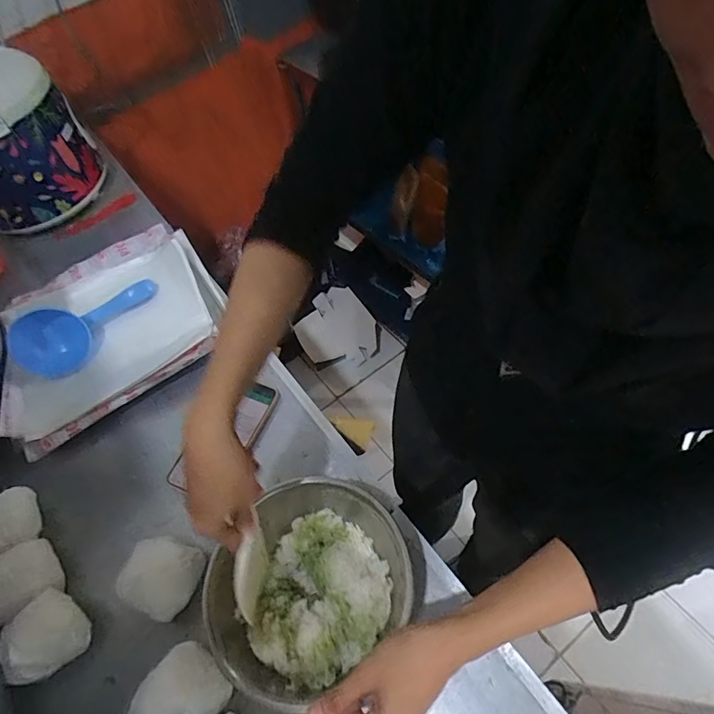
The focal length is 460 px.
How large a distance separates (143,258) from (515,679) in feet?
2.518

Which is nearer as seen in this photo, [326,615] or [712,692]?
[326,615]

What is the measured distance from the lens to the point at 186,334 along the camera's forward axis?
0.681m

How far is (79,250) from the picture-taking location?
0.933 metres

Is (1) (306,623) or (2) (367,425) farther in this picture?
(2) (367,425)

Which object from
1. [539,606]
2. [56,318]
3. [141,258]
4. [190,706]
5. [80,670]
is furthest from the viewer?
[141,258]

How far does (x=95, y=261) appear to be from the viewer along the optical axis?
0.768 metres

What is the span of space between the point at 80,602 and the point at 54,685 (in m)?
0.076

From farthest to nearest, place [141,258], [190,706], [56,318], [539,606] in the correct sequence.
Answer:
[141,258] → [56,318] → [190,706] → [539,606]

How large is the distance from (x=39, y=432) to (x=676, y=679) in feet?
4.721

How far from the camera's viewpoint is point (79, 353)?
66.9cm

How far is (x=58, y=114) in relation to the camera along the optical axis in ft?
2.612

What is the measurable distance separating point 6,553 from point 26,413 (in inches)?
7.58

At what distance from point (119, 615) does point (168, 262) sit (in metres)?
0.497

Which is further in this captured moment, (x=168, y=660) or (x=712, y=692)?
(x=712, y=692)

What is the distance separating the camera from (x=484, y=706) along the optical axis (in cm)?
42.2

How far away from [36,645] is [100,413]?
26.7 centimetres

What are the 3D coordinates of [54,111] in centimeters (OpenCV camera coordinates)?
(-50.9, -41.2, 78.0)

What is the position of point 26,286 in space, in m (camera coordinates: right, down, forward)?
(-0.649, -0.138, 0.908)

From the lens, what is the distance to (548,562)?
0.369 m

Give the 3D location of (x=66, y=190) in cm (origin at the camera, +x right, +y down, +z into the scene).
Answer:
(-53.8, -30.8, 85.7)

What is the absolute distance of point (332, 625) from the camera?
1.370ft

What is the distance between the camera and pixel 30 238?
0.869 metres
